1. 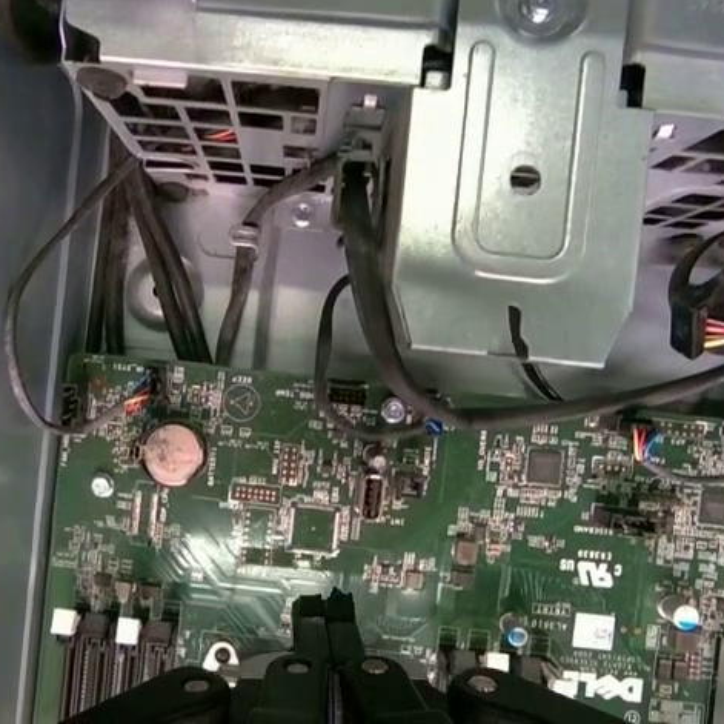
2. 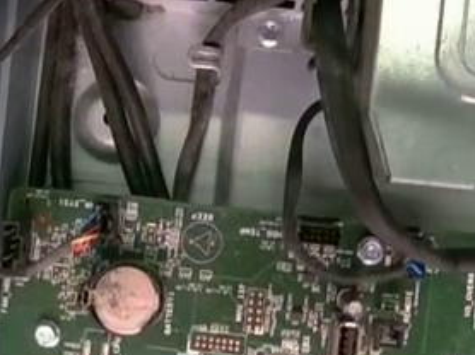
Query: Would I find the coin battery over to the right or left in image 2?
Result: left
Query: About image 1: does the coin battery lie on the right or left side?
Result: left
